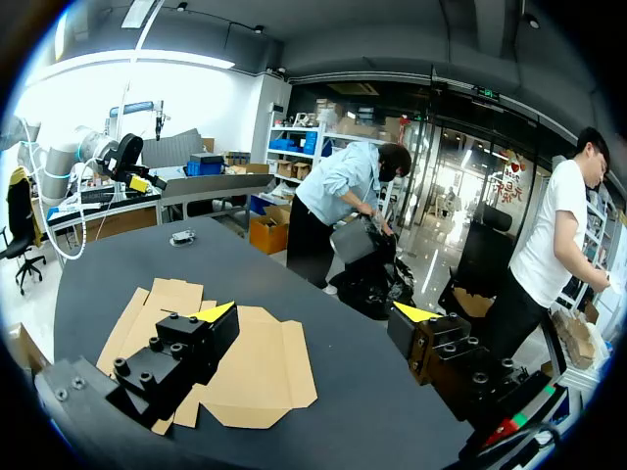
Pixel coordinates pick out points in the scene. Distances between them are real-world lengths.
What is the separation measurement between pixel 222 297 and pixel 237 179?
1893 mm

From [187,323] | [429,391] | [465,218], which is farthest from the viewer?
[465,218]

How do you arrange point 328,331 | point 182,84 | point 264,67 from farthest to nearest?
point 264,67, point 182,84, point 328,331

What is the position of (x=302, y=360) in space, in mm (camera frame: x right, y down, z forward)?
(-24, 216, 309)

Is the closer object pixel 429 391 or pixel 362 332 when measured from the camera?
pixel 429 391

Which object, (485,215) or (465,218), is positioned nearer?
(485,215)

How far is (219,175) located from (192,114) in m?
1.804

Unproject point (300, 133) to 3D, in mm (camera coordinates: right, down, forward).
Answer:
(-268, -1723, 3185)

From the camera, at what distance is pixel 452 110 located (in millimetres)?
2722

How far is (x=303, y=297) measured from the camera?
489 millimetres

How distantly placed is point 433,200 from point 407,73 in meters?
2.770

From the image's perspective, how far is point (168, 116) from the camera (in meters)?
1.239

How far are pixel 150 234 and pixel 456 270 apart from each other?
1.726 meters

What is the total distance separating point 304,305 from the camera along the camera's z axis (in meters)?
0.462

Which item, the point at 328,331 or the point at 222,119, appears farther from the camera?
the point at 222,119

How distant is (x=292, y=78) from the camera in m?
3.209

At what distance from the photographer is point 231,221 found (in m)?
2.686

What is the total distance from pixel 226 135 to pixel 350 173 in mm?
3023

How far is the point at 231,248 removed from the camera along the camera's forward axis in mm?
643

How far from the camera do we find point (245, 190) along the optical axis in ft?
7.520

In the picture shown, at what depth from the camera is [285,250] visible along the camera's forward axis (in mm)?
2325

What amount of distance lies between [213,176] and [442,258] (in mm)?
3366

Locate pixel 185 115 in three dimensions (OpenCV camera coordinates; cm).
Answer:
(-205.0, -189.6, 235.2)
